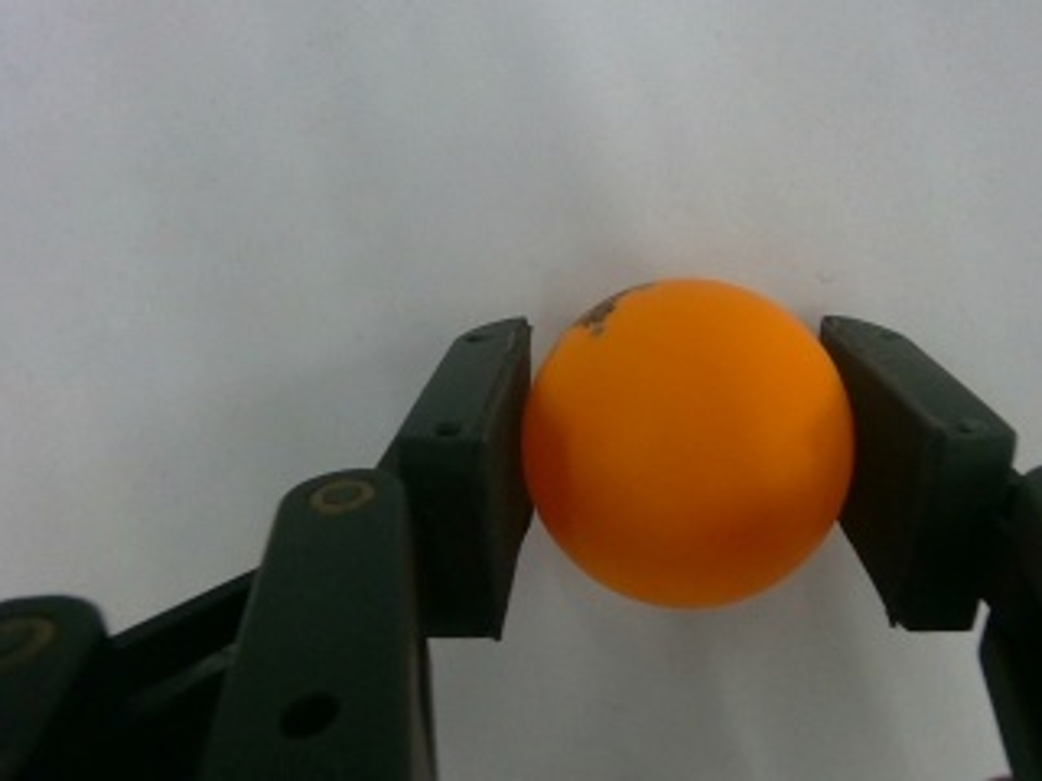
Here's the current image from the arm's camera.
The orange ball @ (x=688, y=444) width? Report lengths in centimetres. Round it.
About 4cm

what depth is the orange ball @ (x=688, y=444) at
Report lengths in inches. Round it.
About 3in

